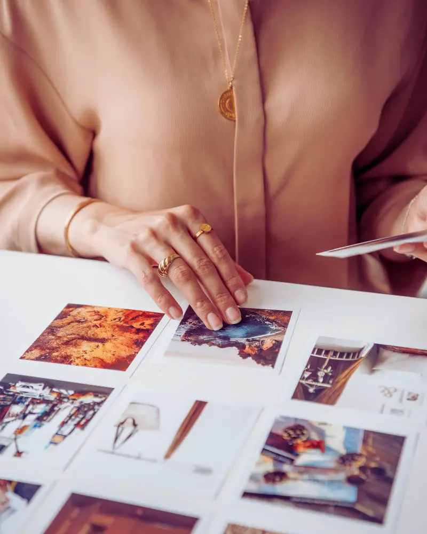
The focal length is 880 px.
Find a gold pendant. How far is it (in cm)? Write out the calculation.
Location: (227, 104)
Edge pixels: (227, 89), (229, 120)
Size in pixels = √((229 − 227)² + (120 − 89)²) = 31 px
Physical size ≈ 2.9 cm
Distance = focal length × physical size ÷ size in pixels = 880 × 2.9 ÷ 31 = 82.3 cm
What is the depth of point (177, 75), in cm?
81.7
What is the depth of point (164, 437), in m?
0.583
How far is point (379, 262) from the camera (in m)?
0.917
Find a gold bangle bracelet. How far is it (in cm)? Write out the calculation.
Location: (71, 219)
Edge pixels: (66, 248), (85, 198)
Size in pixels = √((85 − 66)² + (248 − 198)²) = 53 px
Physical size ≈ 4.9 cm
Distance = focal length × physical size ÷ size in pixels = 880 × 4.9 ÷ 53 = 81.4 cm
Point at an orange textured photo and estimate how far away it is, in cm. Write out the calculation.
Location: (94, 337)
Edge pixels: (23, 354), (155, 327)
Size in pixels = √((155 − 23)² + (354 − 327)²) = 135 px
Physical size ≈ 10.5 cm
Distance = focal length × physical size ÷ size in pixels = 880 × 10.5 ÷ 135 = 68.4 cm
